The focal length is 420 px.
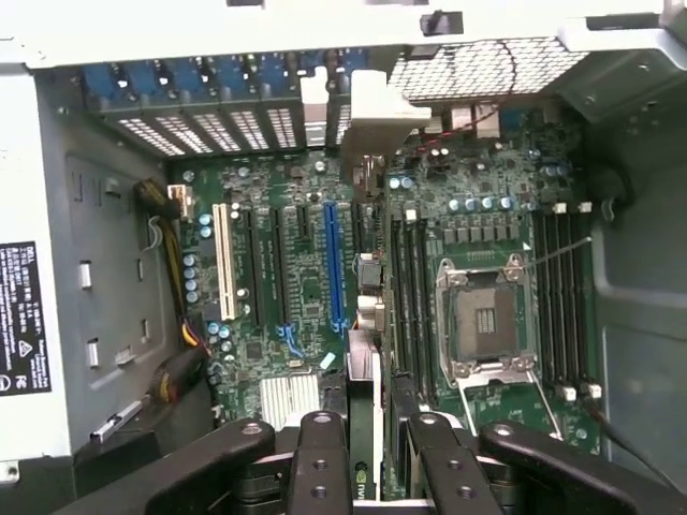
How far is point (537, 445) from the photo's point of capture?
0.094 m

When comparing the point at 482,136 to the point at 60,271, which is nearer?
the point at 60,271

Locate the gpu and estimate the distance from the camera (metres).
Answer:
(365, 370), 0.142 metres

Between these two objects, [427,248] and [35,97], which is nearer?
[35,97]

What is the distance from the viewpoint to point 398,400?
0.127 metres

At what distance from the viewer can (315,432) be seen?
10.0 centimetres

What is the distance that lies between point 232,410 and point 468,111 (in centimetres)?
28.3

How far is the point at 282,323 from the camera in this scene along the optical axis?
31.6 cm

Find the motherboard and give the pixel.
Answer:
(301, 291)

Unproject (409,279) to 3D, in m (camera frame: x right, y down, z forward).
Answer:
(0.052, 0.013, 0.326)

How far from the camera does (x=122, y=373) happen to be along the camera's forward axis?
230mm

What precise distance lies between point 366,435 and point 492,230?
9.35 inches

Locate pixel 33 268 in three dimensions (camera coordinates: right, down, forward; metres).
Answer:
(-0.130, 0.003, 0.177)

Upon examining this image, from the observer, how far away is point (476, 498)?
73 mm

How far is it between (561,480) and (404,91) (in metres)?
0.242

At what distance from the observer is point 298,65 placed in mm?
214

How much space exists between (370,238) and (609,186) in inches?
7.20

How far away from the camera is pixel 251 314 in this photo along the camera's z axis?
31.7 centimetres
